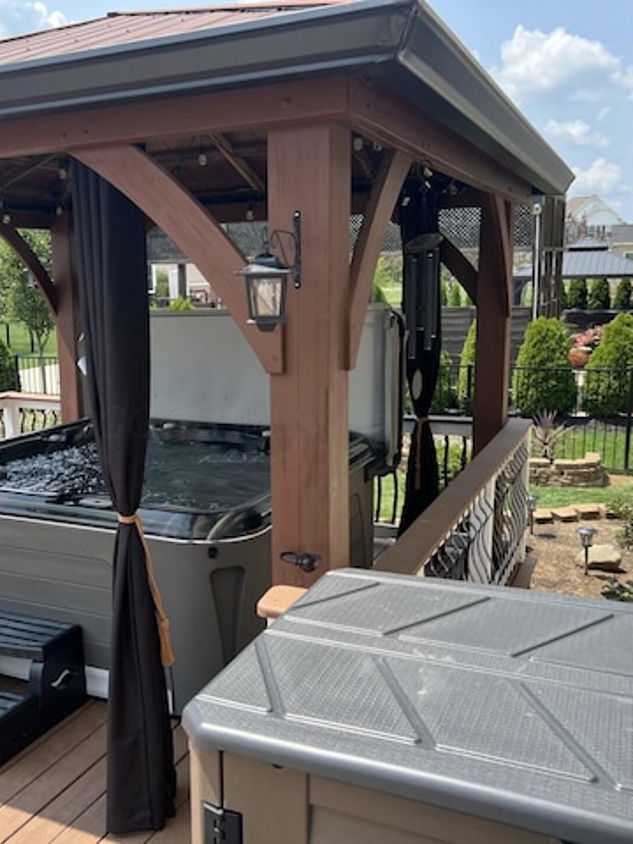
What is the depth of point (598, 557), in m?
5.750
